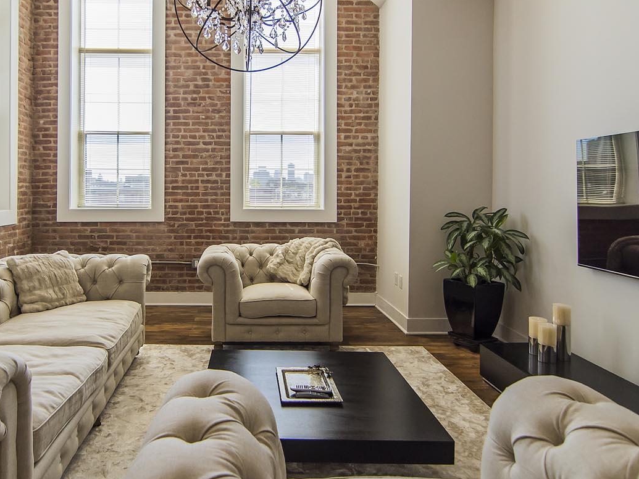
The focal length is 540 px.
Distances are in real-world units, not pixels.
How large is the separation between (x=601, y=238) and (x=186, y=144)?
4072 mm

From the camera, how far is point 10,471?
1.63 metres

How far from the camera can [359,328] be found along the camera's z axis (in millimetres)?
5259

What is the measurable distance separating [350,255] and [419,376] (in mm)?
2429

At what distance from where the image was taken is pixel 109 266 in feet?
13.0

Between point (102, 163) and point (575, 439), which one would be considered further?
point (102, 163)

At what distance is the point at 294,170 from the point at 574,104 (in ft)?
9.82

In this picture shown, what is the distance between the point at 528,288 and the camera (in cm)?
452

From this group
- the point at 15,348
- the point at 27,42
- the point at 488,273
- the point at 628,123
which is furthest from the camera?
the point at 27,42

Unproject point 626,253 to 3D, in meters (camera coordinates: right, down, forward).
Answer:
(1.68, 0.07, 3.24)

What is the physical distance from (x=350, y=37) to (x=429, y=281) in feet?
9.21

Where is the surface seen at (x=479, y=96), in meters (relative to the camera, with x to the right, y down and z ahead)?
(1.41, -1.29, 5.05)

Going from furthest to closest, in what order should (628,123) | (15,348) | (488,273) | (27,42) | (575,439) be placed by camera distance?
1. (27,42)
2. (488,273)
3. (628,123)
4. (15,348)
5. (575,439)

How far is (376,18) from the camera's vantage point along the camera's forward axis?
19.8 ft

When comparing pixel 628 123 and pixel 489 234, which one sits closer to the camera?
pixel 628 123

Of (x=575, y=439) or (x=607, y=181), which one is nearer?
(x=575, y=439)

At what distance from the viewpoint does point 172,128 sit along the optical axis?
582 cm

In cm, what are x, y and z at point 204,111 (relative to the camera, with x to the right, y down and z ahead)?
(-128, -141, 585)

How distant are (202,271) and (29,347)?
5.73ft

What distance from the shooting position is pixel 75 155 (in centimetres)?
573

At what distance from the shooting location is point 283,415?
8.08ft

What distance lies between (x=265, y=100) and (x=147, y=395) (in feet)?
12.2

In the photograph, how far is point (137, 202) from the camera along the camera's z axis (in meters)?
5.86
